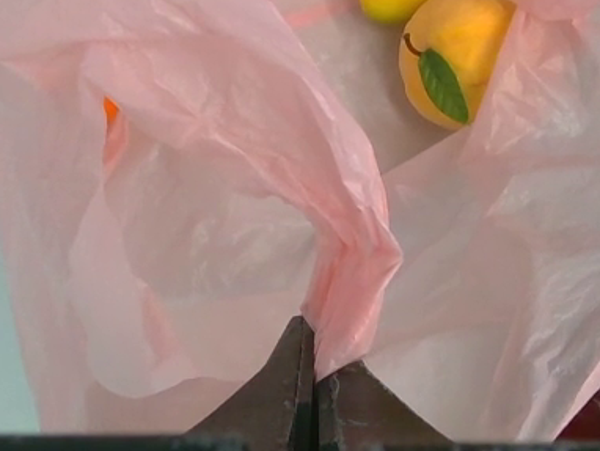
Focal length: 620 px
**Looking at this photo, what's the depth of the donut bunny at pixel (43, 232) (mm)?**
Not in the image.

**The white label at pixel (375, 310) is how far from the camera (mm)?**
No white label in view.

